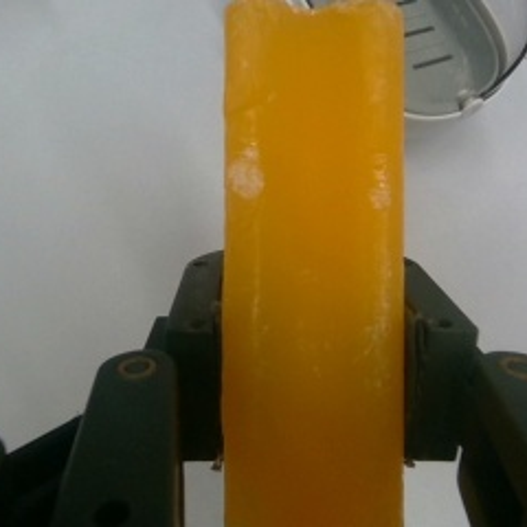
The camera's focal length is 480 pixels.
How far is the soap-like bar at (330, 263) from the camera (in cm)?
8.1
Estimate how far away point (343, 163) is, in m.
0.08
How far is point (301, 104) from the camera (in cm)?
8.0
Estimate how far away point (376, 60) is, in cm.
8.0
